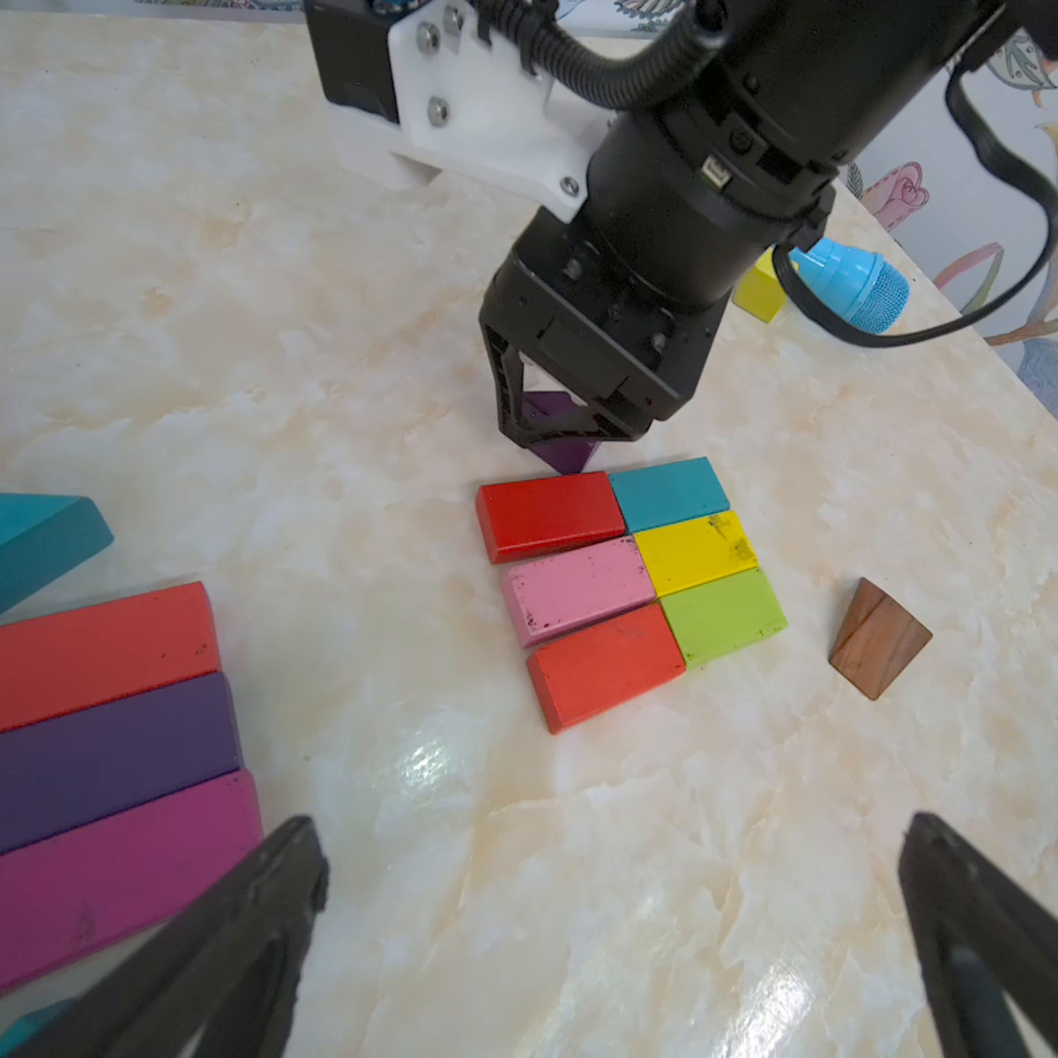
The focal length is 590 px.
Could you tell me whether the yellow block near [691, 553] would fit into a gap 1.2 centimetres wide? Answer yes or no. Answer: no
